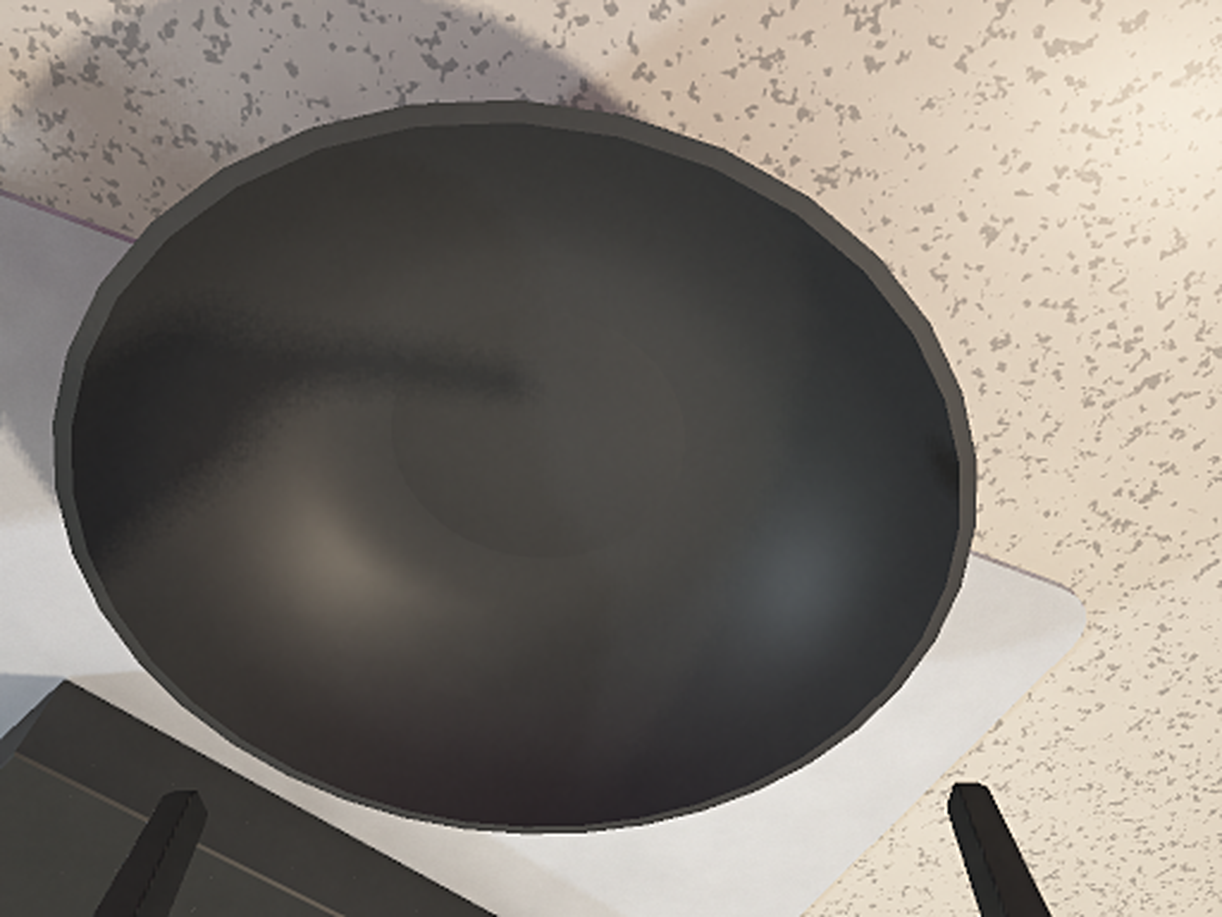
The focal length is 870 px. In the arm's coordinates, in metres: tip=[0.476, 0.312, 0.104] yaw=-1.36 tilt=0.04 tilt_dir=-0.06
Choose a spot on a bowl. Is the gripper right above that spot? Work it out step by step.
Bowl: pixel (514, 466)
Spot straight below the gripper: (587, 446)
Gap right in the image ~ -0.018 m
Gap up in the image ~ -0.005 m
Image right, in the arm's axes = (cos(yaw), sin(yaw)) = (cos(-1.36), sin(-1.36)) = (0.209, -0.978)
Image up, in the arm's axes = (-sin(yaw), cos(yaw)) = (0.978, 0.209)
Move = gap right * image right + gap up * image up = -0.018 * (0.209, -0.978) + (-0.005) * (0.978, 0.209) = (-0.009, 0.017) m
Target = tip + move = (0.476, 0.312) + (-0.009, 0.017) = (0.467, 0.329) m
Distance to move = sqrt((-0.009)**2 + 0.017**2) = 0.019 m
Lined up (within 0.02 m)? 0.019 < 0.02, so yes
